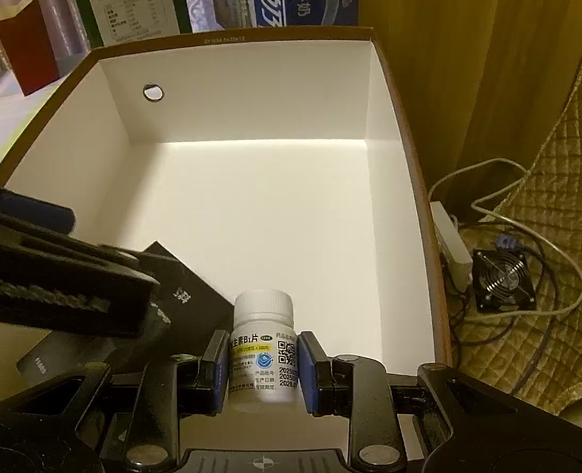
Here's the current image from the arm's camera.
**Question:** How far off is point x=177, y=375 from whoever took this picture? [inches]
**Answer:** 3.5 inches

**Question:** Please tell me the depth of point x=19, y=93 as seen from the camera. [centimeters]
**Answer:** 51.4 centimeters

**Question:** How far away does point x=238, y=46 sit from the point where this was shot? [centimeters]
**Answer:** 29.6 centimeters

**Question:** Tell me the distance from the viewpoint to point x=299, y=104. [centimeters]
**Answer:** 33.9 centimeters

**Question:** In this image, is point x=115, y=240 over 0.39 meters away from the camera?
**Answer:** no

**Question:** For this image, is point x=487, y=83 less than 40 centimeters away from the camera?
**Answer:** no

